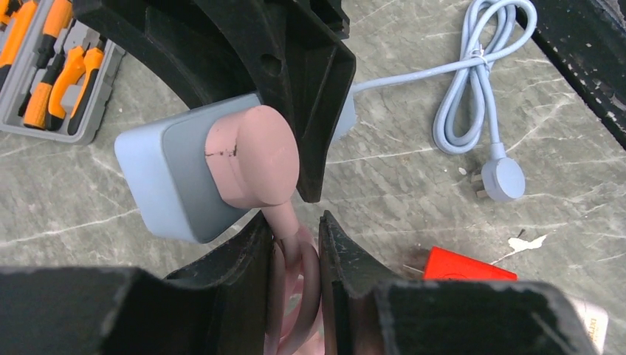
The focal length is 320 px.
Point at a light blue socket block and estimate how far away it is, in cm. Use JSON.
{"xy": [166, 181], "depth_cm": 9.9}
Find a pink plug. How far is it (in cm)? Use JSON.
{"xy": [251, 155], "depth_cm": 10.6}
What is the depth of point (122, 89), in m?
0.39
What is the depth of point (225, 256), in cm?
9.0
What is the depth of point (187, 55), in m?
0.14
